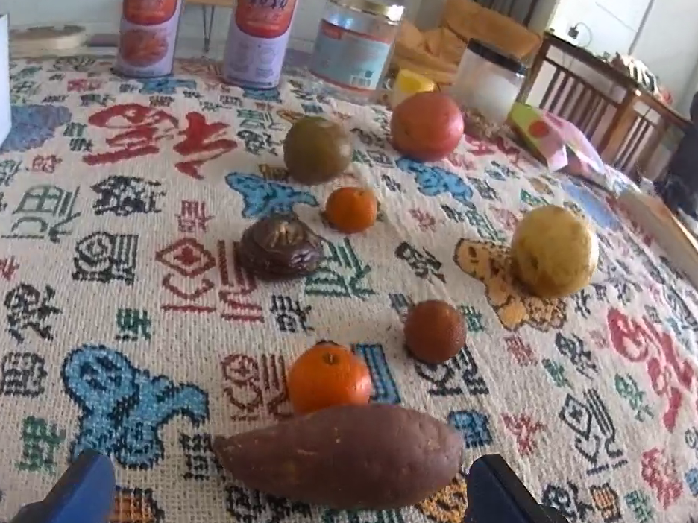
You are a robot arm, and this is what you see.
<question>To close the gap between the black lid at pixel column 497, row 56 and the dull green-brown round fruit at pixel column 317, row 150 by moving only the dull green-brown round fruit at pixel column 317, row 150, which way should the arm slide it in the image, right or left?</question>
<answer>right</answer>
<question>With the camera looking straight north, which compass direction, west or east, leads from the large yellow pear-like fruit at pixel column 553, row 249 toward the dull green-brown round fruit at pixel column 317, row 150?</question>
<answer>west</answer>
<question>Suppose a radar at the camera lens pinged once. Would the echo off the metal lid at pixel column 366, row 2 arrive before the echo off the bright orange mandarin at pixel column 328, row 379?</question>
<answer>no</answer>
<question>Reading the photo row by row from the top, which of the large yellow pear-like fruit at pixel column 553, row 249 or the black lid at pixel column 497, row 56 would you reach first?</question>
<answer>the black lid</answer>
<question>If they were matching objects, which would take up more pixels in this wrist-camera shot, the bright orange mandarin at pixel column 328, row 379 or the dull green-brown round fruit at pixel column 317, row 150?</question>
<answer>the bright orange mandarin</answer>
<question>If you flipped this picture across its horizontal axis, on which side of the long reddish-brown sweet potato would the black lid at pixel column 497, row 56 be: right or left?</question>
<answer>right</answer>
